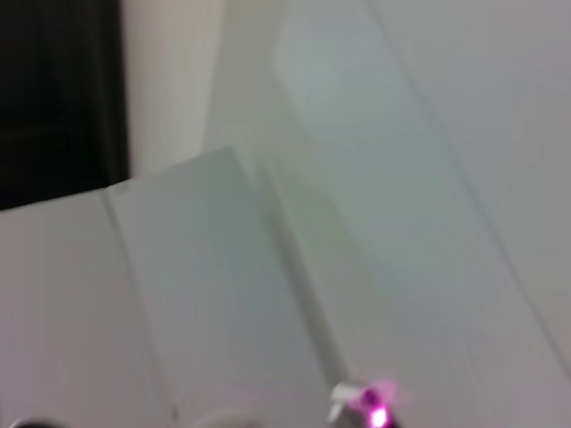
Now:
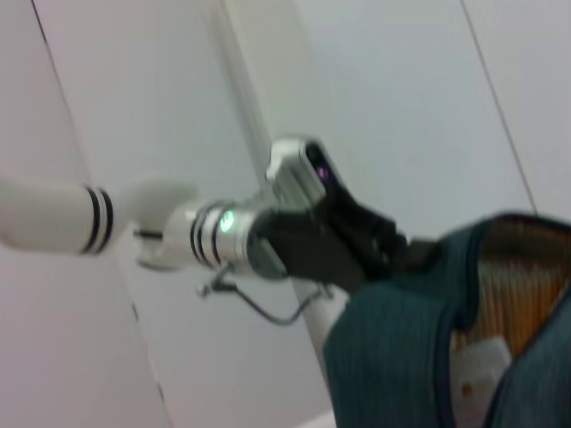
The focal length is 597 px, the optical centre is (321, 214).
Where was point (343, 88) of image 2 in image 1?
[399, 282]
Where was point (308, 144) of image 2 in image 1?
[364, 391]
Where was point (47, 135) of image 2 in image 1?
[130, 326]
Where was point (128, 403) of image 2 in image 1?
out of view
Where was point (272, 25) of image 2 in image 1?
[331, 221]
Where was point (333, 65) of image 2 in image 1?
[389, 261]
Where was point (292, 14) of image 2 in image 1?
[348, 214]
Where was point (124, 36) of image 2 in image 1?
[200, 232]
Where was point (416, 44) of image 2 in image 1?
[462, 251]
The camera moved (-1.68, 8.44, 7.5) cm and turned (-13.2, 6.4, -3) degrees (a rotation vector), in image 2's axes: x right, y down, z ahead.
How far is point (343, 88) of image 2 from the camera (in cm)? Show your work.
Match in image 1: (399, 282)
Lens distortion: small
Without the rotation = (399, 282) rotated by (13.2, -6.4, 3) degrees = (332, 146)
Shift in y = 146 - 88 = 58 px
Pixels from centre = 146 - 214 = -68 px
Depth = (focal length * move down - pixels from centre * move ahead) / shift = (597 * 8.44 - (-68) * 7.5) / 58 = (5038.68 - (-510)) / 58 = 5548.68 / 58 = 95.7 cm
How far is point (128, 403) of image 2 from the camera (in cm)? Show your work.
Match in image 1: out of view, so can't triangulate
Estimated depth ~ 148.7 cm
